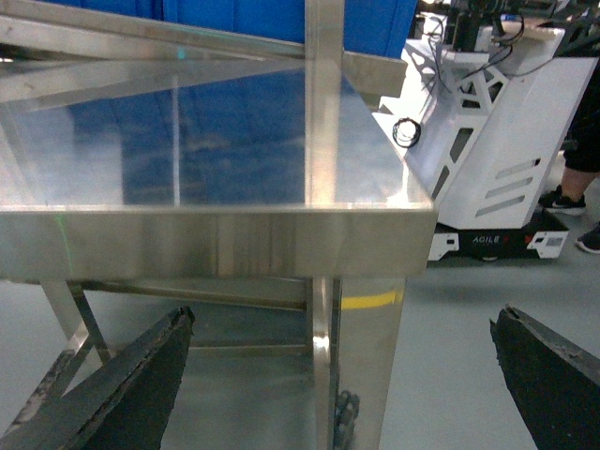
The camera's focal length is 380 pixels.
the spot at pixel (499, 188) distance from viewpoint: 1.33 m
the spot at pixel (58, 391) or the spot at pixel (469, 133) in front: the spot at pixel (58, 391)
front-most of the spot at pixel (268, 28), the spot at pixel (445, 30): the spot at pixel (268, 28)
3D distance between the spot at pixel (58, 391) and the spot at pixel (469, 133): 1.39 m
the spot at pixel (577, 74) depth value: 1.18 m
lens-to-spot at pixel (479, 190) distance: 1.33 m
